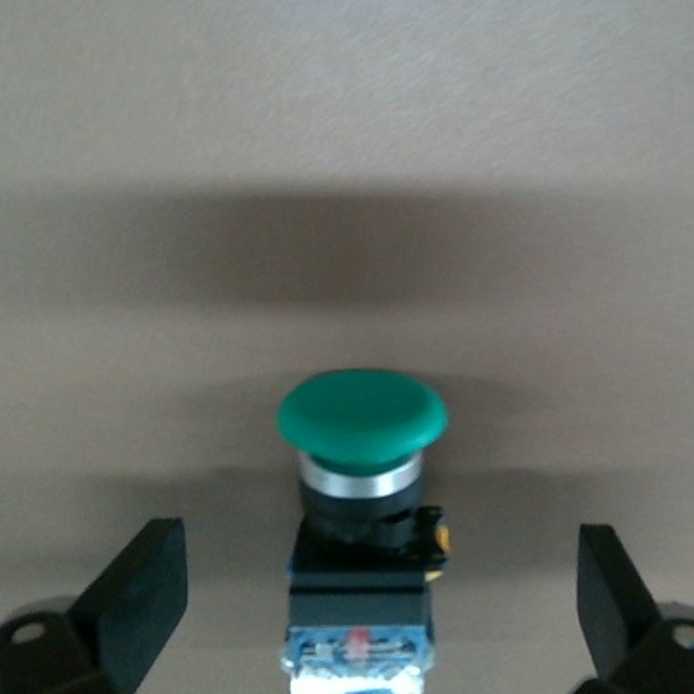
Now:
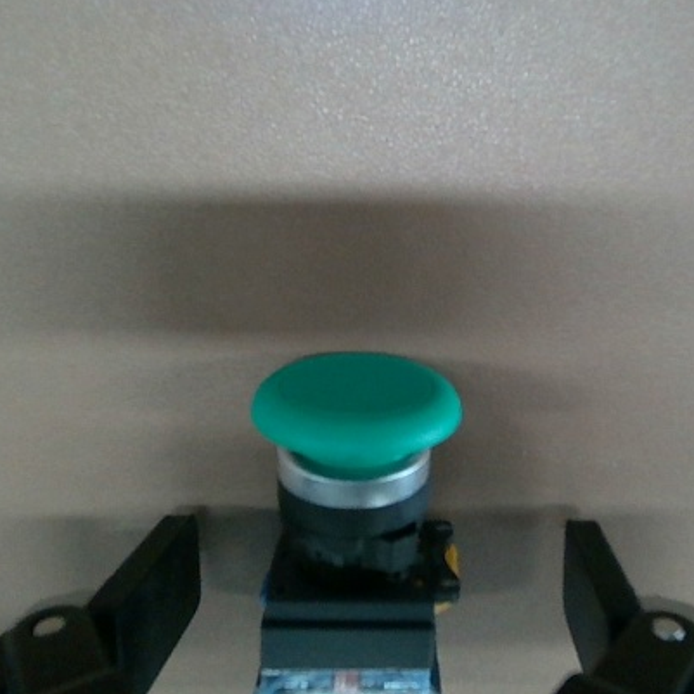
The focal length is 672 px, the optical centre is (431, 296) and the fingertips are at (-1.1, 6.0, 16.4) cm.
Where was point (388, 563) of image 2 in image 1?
[389, 541]
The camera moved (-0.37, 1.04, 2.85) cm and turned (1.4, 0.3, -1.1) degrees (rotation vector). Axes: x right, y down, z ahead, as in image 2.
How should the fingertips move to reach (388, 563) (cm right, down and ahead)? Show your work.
Same point in image 1: (389, 541)
Lens distortion: small
With the camera's turn undone = (389, 541) rotated by (-1.4, -0.3, 1.1) degrees = (380, 559)
Shift in x = 380 - 388 = -8 px, too small to triangulate
Estimated depth ≈ 12.2 cm
Right of the camera = (x - centre x) · depth / focal length = (388 - 431) · 12.2 / 672 = -0.8 cm
Down from the camera = (y - centre y) · depth / focal length = (563 - 296) · 12.2 / 672 = 4.8 cm
From the fingertips = (right, down, depth) - fingertips = (-0.8, 4.8, 12.2) - (-1.1, 6.0, 16.4) = (0.3, -1.2, -4.2) cm
If I closed now, would that point be between the fingertips? maybe
